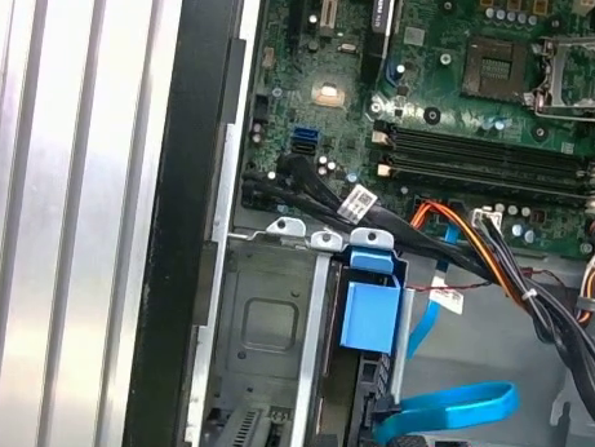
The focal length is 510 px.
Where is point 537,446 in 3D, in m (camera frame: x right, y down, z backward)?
(0.174, 0.161, -0.347)

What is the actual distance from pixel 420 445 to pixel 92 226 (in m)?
0.294

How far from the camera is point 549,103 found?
339 millimetres

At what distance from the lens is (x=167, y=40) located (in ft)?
1.229

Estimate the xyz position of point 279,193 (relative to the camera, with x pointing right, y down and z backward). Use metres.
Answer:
(-0.010, -0.017, -0.301)

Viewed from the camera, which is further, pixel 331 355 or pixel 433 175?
pixel 433 175

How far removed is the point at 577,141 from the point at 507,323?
13.5cm

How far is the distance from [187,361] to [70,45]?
0.281 m

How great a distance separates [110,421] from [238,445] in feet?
0.445

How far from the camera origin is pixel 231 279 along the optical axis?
35.9 centimetres

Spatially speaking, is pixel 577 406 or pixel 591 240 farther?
pixel 591 240

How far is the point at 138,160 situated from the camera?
1.216 ft

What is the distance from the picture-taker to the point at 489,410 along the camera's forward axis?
0.210 meters

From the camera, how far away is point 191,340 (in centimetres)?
19.0

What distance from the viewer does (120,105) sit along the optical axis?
373 mm

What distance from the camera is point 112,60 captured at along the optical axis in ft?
1.230

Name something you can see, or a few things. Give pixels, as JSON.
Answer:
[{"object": "flat blue cable", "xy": [466, 401]}]

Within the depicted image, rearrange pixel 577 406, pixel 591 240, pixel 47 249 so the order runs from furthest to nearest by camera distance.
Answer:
1. pixel 47 249
2. pixel 591 240
3. pixel 577 406
